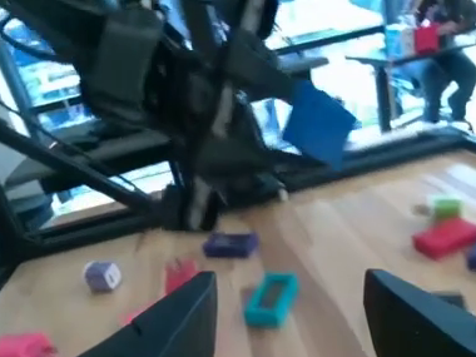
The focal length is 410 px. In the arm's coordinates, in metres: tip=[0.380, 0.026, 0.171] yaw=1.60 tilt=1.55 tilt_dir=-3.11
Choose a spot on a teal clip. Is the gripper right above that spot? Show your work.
Teal clip: pixel (271, 301)
Going straight down, the gripper lands: below the picture
Gap right in the picture ≈ -0.037 m
Gap up in the picture ≈ 0.234 m
Picture right, in the arm's axes = (cos(yaw), sin(yaw)) = (cos(1.60), sin(1.60)) = (-0.029, 1.000)
Picture up, in the arm's axes = (-sin(yaw), cos(yaw)) = (-1.000, -0.029)
Move = gap right × picture right + gap up × picture up = -0.037 × (-0.029, 1.000) + 0.234 × (-1.000, -0.029) = (-0.233, -0.044) m
Goal = tip + move = (0.380, 0.026) + (-0.233, -0.044) = (0.147, -0.018) m
Distance to move = √((-0.233)² + (-0.044)²) = 0.237 m
Lined up (within 0.02 m)? 0.237 ≥ 0.02, so no
